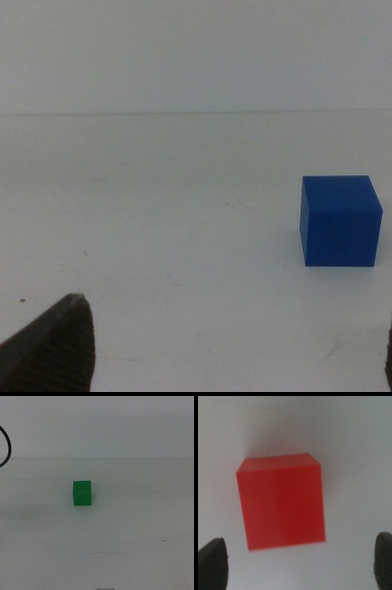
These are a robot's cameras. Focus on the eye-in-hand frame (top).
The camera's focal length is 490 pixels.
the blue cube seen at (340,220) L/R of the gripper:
right
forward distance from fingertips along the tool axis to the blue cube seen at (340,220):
222mm
